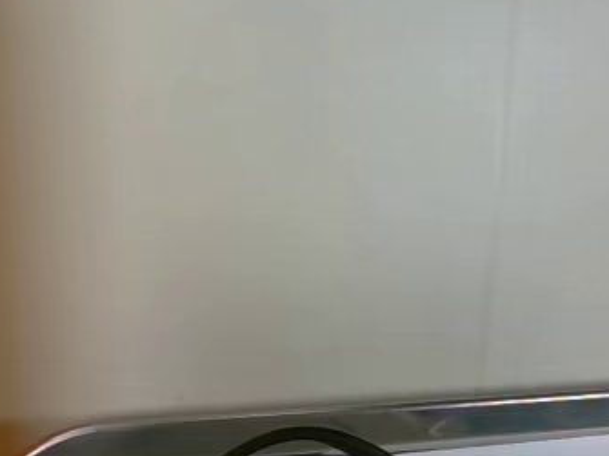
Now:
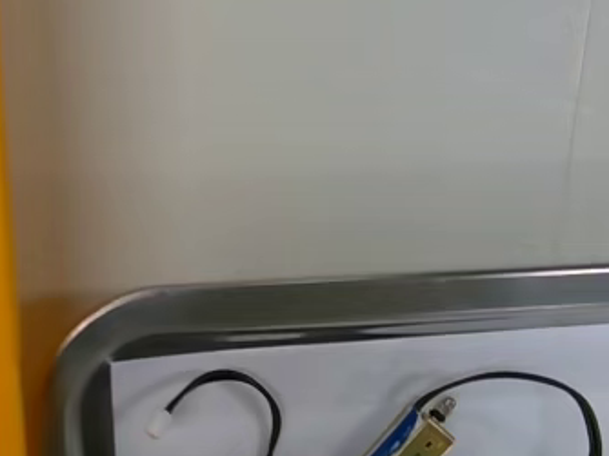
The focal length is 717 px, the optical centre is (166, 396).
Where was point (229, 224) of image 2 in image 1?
[168, 355]
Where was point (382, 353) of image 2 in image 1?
out of view
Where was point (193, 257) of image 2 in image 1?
[133, 386]
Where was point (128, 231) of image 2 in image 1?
[69, 363]
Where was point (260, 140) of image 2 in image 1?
[197, 277]
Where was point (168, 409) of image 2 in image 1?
out of view
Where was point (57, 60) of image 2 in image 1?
[1, 204]
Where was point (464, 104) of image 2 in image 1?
[387, 243]
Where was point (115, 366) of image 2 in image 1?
out of view
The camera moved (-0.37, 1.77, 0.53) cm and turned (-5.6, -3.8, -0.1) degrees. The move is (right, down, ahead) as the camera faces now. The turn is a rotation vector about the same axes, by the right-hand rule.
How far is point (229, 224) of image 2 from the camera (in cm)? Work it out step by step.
In image 1: (168, 355)
Lens distortion: small
With the camera's turn undone = (168, 355) rotated by (5.6, 3.8, 0.1) degrees = (216, 284)
Shift in y = 284 - 224 = 60 px
Pixels from centre = 284 - 396 = -112 px
Depth = (focal length * move down - pixels from centre * move ahead) / shift = (717 * 1.77 - (-112) * 0.53) / 60 = (1269.09 - (-59.36)) / 60 = 1328.45 / 60 = 22.1 cm
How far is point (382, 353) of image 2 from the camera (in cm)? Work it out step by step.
In image 1: out of view, so can't triangulate
Depth: about 23.6 cm
